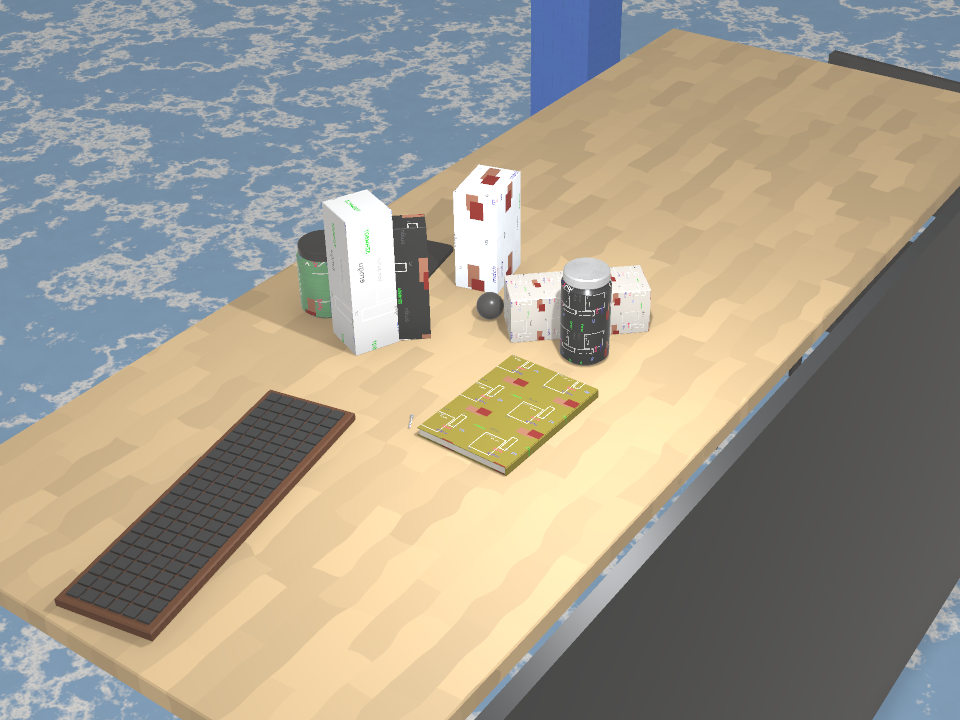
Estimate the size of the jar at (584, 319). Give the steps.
True size ≈ 14.5 cm
Edges: (583, 364), (587, 258)
Size in the image = √((587 - 583)² + (364 - 258)²) = 106 px
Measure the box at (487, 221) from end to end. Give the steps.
True size ≈ 18.4 cm
Edges: (487, 166), (487, 291)
Size in the image = 291 - 166 = 125 px
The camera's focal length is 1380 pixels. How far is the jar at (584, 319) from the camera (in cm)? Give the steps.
Distance from the camera = focal length × true size / size in the image = 1380 × 14.5 / 106 = 188.8 cm
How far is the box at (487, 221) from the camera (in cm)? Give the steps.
Distance from the camera = focal length × true size / size in the image = 1380 × 18.4 / 125 = 203.1 cm
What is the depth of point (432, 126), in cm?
474.3
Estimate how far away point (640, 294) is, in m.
1.919
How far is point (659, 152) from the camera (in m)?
2.436
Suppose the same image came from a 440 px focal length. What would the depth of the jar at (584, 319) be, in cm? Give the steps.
Distance from the camera = focal length × true size / size in the image = 440 × 14.5 / 106 = 60.2 cm
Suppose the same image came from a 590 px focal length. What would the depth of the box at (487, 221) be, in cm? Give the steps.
Distance from the camera = focal length × true size / size in the image = 590 × 18.4 / 125 = 86.8 cm
